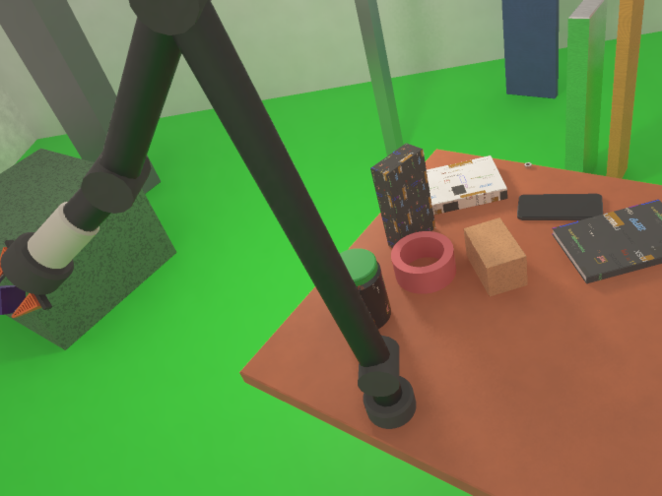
camera range to the phone @ (559, 207): 105.0 centimeters.
Euclidean the phone @ (559, 207)–the box @ (496, 257): 22.7 centimeters.
Euclidean the block @ (2, 299)–the spot at pixel (656, 229): 96.0 centimeters.
camera range to the spot at pixel (120, 123): 56.8 centimeters.
viewer distance to the spot at pixel (238, 195): 287.6 centimeters.
the box @ (496, 257) camera depth: 91.2 centimeters.
